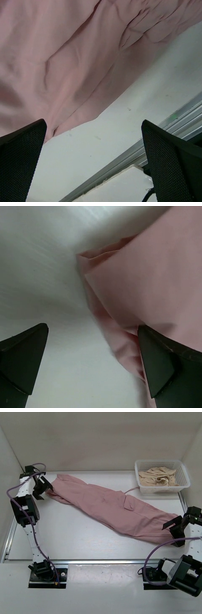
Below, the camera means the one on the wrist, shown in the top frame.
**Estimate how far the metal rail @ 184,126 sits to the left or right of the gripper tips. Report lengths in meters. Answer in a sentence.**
It's 0.125 metres to the right.

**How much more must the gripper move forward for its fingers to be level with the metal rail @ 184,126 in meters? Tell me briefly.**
Still 0.041 metres.

